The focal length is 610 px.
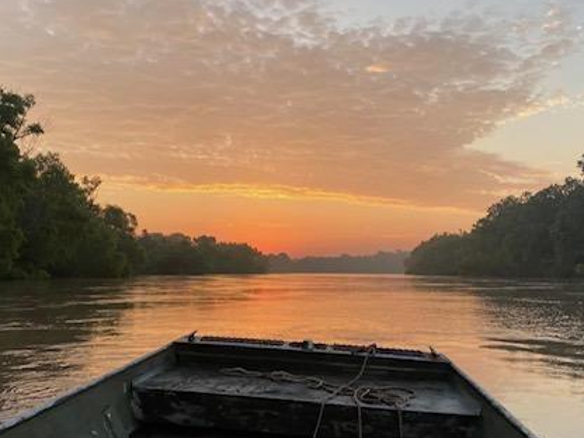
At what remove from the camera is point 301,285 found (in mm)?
62539

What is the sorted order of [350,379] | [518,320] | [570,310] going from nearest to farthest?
[350,379], [518,320], [570,310]

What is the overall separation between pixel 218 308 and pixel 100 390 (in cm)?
2332

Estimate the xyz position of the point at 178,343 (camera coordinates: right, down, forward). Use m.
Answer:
(-1.32, 1.45, 7.02)

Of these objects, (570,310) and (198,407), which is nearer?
(198,407)

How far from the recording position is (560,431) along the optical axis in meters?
8.31

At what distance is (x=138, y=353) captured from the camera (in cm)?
1305

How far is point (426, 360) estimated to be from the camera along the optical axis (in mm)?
6808

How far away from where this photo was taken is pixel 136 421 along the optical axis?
5439mm

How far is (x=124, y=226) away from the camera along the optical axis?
76.4 meters

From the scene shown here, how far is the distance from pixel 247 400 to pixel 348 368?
1.80 m

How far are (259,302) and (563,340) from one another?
1812 centimetres

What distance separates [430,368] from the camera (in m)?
6.72

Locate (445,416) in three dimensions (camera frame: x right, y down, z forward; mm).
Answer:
(1267, 1635, 5083)

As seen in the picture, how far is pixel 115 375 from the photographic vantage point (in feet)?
17.1

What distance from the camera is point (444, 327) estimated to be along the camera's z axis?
20953 mm

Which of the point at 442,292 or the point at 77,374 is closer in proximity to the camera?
the point at 77,374

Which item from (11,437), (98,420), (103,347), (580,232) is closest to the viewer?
(11,437)

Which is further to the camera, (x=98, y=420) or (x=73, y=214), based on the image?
(x=73, y=214)

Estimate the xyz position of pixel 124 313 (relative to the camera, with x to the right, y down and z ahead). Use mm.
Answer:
(-6238, 3525, 22296)

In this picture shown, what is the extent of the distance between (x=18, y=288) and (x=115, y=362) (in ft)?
93.7

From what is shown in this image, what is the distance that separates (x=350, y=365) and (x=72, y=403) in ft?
11.0

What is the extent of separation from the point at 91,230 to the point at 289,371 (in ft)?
186
